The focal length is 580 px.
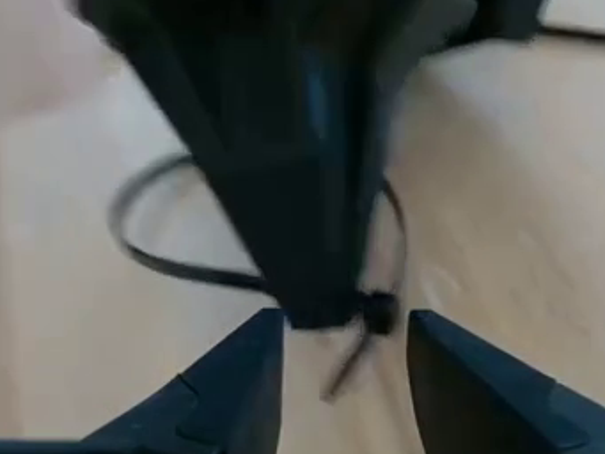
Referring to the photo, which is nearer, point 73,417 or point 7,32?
point 73,417

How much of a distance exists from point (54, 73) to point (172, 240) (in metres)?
0.098

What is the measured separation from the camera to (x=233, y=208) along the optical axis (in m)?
0.119

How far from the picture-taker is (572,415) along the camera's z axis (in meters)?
0.064

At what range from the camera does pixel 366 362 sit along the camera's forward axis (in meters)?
0.158

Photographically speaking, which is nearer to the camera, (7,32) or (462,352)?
(462,352)

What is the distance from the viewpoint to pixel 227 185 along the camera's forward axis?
11.8 cm

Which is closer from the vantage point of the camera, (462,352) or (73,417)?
(462,352)

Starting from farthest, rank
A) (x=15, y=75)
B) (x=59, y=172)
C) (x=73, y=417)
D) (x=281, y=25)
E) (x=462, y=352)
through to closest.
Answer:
(x=15, y=75), (x=59, y=172), (x=73, y=417), (x=281, y=25), (x=462, y=352)

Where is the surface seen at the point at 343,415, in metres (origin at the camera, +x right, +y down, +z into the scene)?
(0.011, 0.050, 0.151)

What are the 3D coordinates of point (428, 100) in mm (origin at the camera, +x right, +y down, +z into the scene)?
(45, -45, 206)

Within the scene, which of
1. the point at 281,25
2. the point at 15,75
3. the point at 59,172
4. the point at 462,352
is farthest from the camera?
the point at 15,75

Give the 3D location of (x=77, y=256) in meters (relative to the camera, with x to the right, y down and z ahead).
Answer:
(-0.072, 0.009, 0.182)

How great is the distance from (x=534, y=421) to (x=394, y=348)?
98 mm

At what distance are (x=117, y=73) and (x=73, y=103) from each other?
21 millimetres

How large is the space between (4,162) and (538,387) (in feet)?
0.642

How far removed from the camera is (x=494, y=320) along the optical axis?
0.162 m

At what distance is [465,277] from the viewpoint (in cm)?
16.9

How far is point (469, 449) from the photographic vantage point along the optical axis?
2.97 inches

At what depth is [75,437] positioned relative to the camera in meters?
0.152

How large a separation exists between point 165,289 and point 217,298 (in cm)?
1.6

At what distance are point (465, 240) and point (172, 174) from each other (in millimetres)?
99

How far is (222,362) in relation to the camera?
0.079 meters
